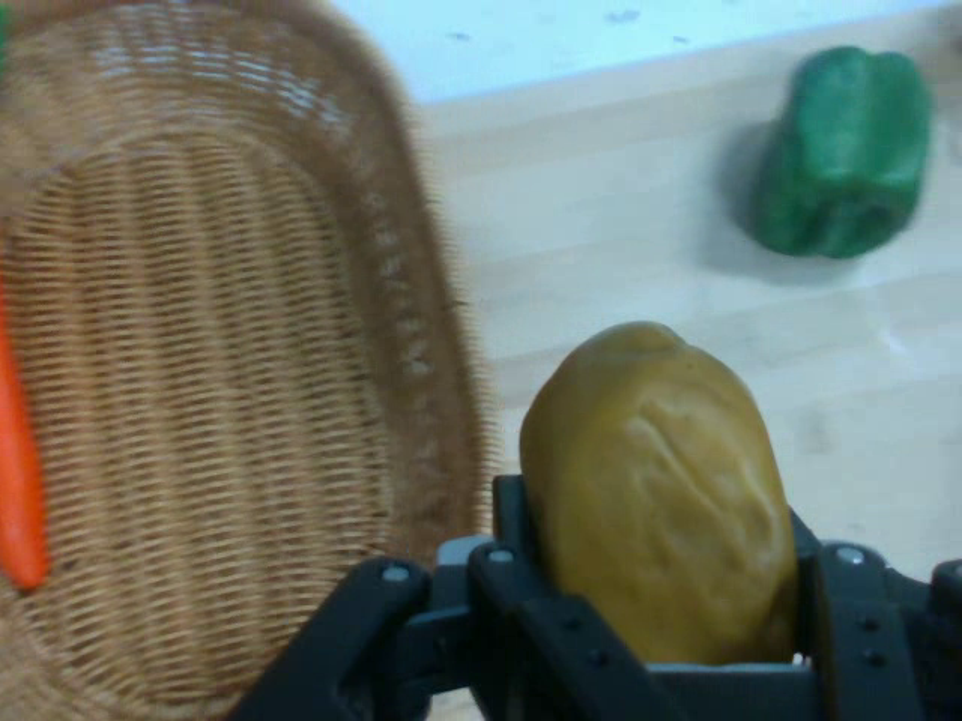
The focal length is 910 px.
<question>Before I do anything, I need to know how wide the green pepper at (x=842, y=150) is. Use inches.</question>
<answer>It's about 2.6 in across.</answer>
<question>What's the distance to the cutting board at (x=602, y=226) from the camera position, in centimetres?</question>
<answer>Looks like 42.8 cm.</answer>
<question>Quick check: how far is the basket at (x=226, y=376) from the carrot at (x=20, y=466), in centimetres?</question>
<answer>roughly 8.6 cm</answer>
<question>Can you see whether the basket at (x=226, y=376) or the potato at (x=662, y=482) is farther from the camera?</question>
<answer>That's the basket.</answer>
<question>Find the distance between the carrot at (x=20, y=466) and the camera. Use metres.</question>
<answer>Roughly 0.359 m from the viewpoint.</answer>
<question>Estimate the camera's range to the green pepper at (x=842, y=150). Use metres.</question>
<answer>Around 0.377 m.</answer>
